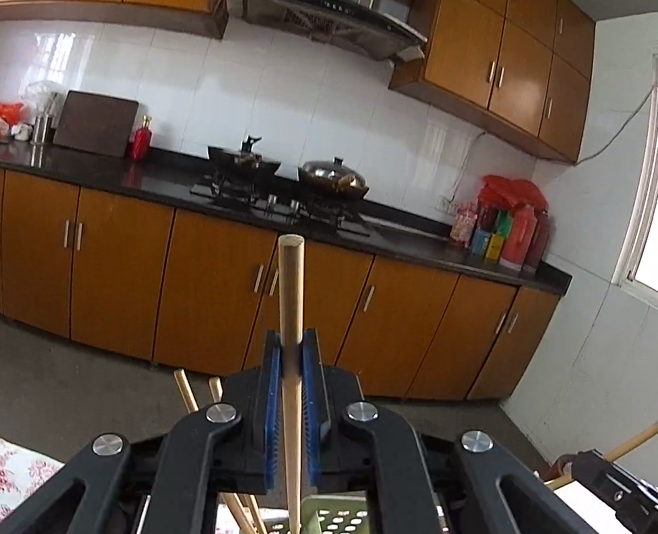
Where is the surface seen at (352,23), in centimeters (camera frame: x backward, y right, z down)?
(-122.5, 11.7, -95.5)

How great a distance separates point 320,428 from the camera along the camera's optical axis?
3.11 inches

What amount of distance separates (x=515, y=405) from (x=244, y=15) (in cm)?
249.5

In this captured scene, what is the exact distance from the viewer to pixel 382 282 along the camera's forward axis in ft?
4.706

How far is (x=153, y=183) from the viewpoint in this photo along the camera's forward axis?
1.230 metres

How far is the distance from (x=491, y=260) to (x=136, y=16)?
211.6 centimetres

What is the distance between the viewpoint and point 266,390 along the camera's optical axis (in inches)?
3.51

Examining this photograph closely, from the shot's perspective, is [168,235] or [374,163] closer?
[168,235]

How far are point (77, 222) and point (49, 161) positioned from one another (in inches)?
13.01

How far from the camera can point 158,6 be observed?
1.071 meters

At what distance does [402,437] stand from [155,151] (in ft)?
5.924

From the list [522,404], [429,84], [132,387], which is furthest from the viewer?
[522,404]

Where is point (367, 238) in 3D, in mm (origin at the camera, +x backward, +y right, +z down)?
(-1435, 150, -112)

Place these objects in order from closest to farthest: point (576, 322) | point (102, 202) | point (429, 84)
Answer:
point (102, 202) < point (429, 84) < point (576, 322)

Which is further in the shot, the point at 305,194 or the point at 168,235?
the point at 305,194

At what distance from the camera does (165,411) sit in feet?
3.942

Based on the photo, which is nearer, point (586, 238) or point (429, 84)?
point (429, 84)

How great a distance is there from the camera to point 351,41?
1.479 meters

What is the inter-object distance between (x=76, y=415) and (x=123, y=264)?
58.6 cm

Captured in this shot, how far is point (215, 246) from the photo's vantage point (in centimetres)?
124.6

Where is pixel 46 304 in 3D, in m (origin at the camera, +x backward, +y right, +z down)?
(-1.167, -1.135, 0.171)

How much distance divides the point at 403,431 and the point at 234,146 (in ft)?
5.777

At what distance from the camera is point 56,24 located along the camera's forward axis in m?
1.213
